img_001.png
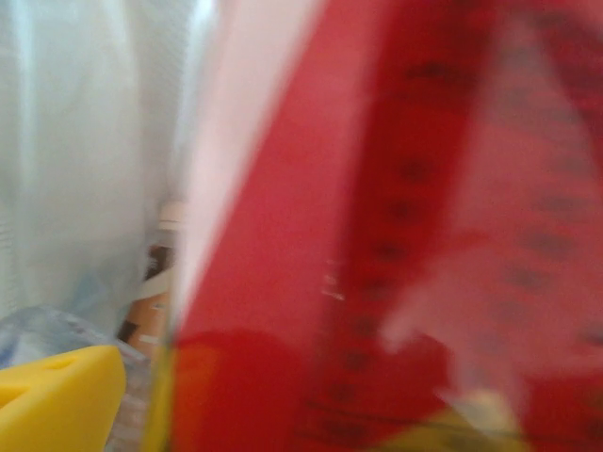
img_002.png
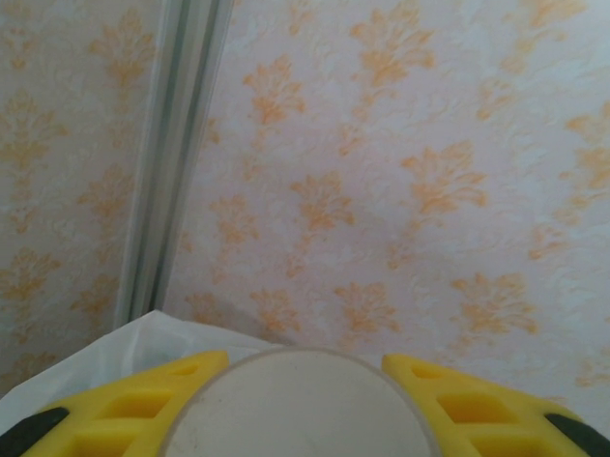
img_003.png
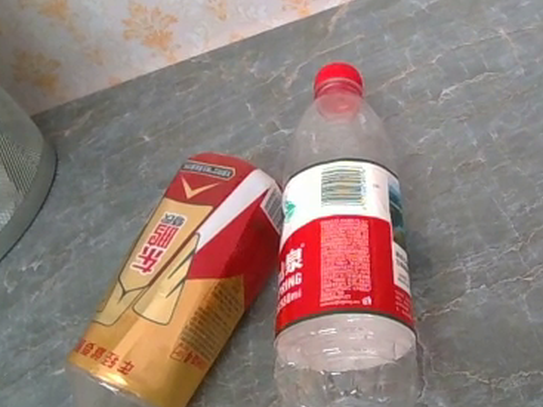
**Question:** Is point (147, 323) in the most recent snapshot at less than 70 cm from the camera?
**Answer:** Yes

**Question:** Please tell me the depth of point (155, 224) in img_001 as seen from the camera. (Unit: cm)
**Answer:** ~21.5 cm

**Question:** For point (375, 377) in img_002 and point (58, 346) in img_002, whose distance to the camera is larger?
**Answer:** Point (58, 346) in img_002

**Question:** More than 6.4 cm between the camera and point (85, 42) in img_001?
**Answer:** Yes

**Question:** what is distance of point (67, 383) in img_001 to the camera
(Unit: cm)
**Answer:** ~7.3 cm

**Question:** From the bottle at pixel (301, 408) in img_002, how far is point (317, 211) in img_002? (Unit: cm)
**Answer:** ~25.0 cm

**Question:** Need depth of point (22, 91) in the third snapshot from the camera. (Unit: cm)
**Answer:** ~64.9 cm

